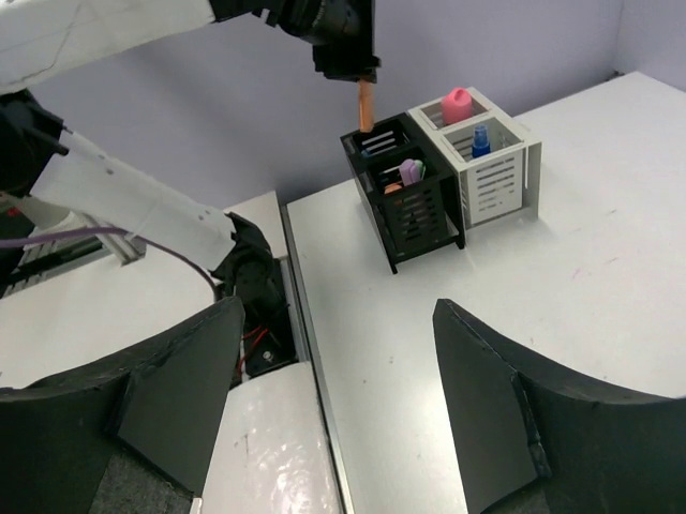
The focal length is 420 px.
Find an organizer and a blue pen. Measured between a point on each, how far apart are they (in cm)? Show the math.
Organizer: at (463, 193), depth ≈ 54.0 cm
Blue pen: at (482, 145), depth ≈ 52.0 cm
Difference across the image ≈ 6.0 cm
Depth difference = 54.0 - 52.0 = 2.0 cm
Total distance = √(difference across the image² + depth difference²) = √(6.0² + 2.0²) = 6.3 cm
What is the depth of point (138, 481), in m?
0.081
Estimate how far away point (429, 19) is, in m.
0.689
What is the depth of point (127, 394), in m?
0.076
